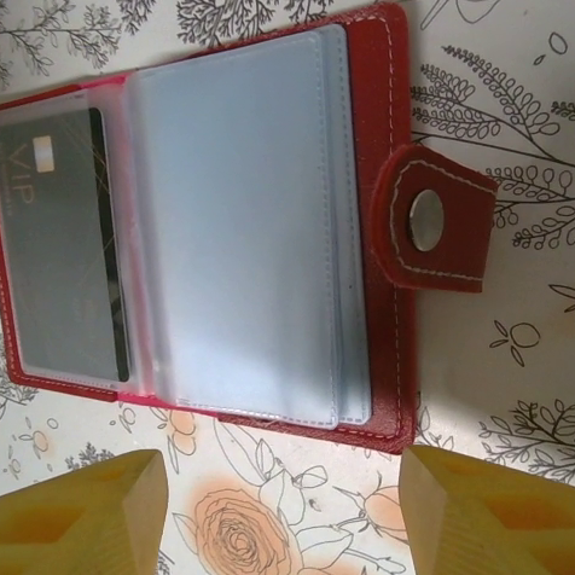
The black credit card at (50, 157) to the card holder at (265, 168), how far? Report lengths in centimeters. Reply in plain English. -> A string stretched from the black credit card at (50, 157) to the card holder at (265, 168) would measure 7.6 cm.
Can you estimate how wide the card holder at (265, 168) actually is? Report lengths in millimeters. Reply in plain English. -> The true width of the card holder at (265, 168) is 109 mm.
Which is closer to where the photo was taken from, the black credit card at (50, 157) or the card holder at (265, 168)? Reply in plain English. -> Measured from the camera, the closer of the black credit card at (50, 157) and the card holder at (265, 168) is the card holder.
